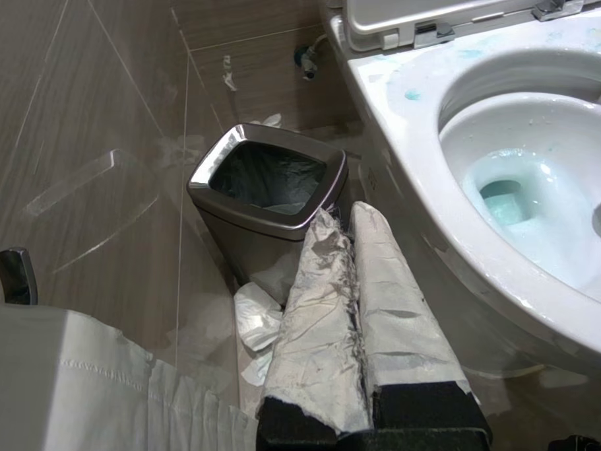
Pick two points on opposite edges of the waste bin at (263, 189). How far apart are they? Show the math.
True size ≈ 23.7 cm
Edges: (227, 260), (293, 133)
Size in the image = sqrt((293 - 227)^2 + (260 - 133)^2) = 143 px
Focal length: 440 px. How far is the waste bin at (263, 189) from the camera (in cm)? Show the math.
Depth = focal length * true size / size in the image = 440 * 23.7 / 143 = 72.9 cm
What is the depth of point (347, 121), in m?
1.11
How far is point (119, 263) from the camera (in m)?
0.40
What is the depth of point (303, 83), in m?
1.02
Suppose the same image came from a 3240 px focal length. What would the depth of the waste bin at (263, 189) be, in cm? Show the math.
Depth = focal length * true size / size in the image = 3240 * 23.7 / 143 = 537.0 cm
